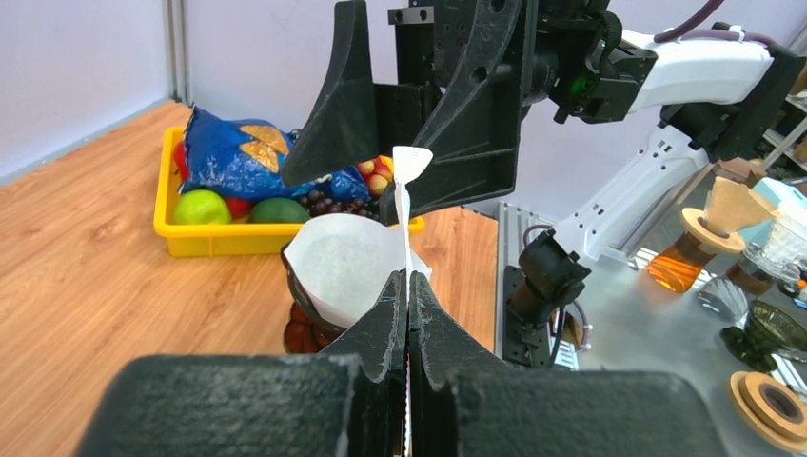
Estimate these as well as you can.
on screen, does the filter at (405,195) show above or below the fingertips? Above.
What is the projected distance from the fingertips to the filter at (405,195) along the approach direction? 0.048 metres.
